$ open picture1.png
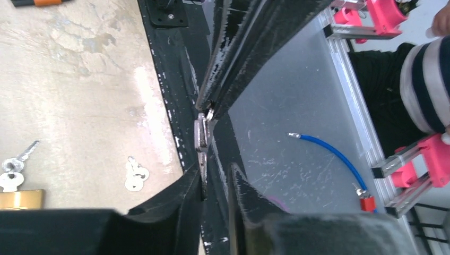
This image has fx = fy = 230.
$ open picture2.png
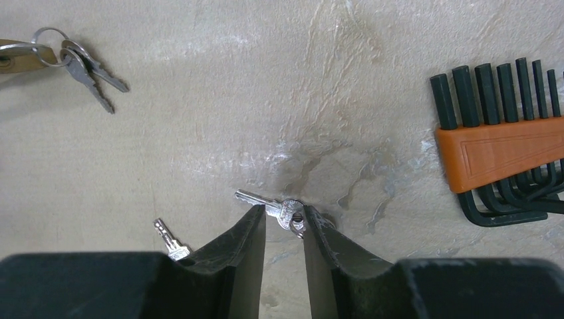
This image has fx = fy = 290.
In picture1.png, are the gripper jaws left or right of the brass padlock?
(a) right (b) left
a
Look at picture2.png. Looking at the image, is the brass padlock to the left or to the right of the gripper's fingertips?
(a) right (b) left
b
